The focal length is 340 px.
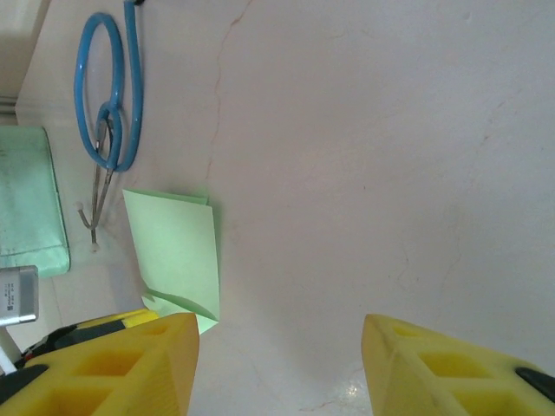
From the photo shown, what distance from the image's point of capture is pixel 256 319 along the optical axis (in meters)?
0.24

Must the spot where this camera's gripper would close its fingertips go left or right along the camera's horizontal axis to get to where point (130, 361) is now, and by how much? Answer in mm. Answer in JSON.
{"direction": "left", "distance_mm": 32}

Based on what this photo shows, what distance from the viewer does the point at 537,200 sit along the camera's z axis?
0.12 m

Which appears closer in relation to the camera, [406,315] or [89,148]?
[406,315]

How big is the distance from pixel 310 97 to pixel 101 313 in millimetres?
459

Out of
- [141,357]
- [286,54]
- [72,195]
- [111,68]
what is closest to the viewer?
[141,357]

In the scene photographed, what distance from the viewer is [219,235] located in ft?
0.85

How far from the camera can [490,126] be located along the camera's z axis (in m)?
0.13

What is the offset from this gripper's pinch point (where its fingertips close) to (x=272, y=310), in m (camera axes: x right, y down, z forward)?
(-0.003, 0.035, 0.135)

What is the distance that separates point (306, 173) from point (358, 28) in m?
0.08

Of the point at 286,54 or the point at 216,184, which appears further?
the point at 216,184

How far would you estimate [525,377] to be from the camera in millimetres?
61

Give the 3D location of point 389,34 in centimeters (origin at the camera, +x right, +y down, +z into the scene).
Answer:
(5.0, -7.7, 14.9)

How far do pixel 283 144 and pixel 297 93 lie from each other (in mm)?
30

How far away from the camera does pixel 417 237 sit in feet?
0.51

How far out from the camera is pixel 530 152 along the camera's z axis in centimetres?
12.1

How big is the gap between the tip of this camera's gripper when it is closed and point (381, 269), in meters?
0.09

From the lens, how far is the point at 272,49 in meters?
0.20

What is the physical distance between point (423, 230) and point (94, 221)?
0.39 m

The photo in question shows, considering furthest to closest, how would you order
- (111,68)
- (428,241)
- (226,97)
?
(111,68)
(226,97)
(428,241)

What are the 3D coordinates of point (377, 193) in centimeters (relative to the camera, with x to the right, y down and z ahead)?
(4.9, -0.7, 16.4)

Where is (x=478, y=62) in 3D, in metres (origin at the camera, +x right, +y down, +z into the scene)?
(0.077, -0.055, 0.128)

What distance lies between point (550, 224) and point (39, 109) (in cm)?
68.0

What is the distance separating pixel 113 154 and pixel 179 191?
10.4 centimetres

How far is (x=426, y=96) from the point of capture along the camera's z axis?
0.14 metres

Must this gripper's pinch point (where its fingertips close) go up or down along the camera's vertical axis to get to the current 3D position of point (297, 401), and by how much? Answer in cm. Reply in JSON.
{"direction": "down", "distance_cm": 9.5}
